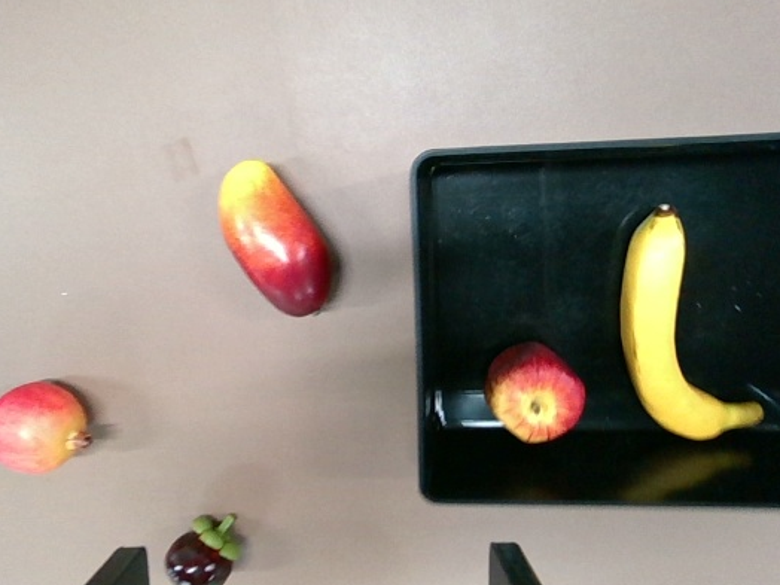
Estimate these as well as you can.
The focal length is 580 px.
Determine if the end effector, advanced 300 millimetres along its pointing direction, would still be short of the green cap at (213, 538). (Y/N) -> Y
How much left-right adjustment before the fingers are lined up with the green cap at (213, 538)? Tell me briefly. -> I'd say 125 millimetres left.
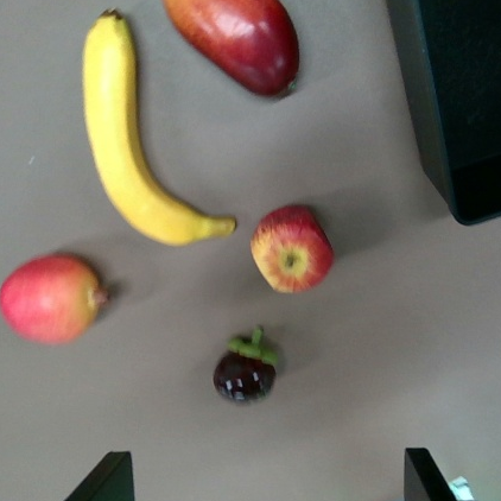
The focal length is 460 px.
Determine if the end effector, advanced 500 millimetres along its pointing direction, would still be short of the small dark mangosteen at (245, 374). (Y/N) -> N
How much left-right adjustment before the fingers are lined up with the small dark mangosteen at (245, 374)? Tell me briefly. -> I'd say 43 millimetres left.
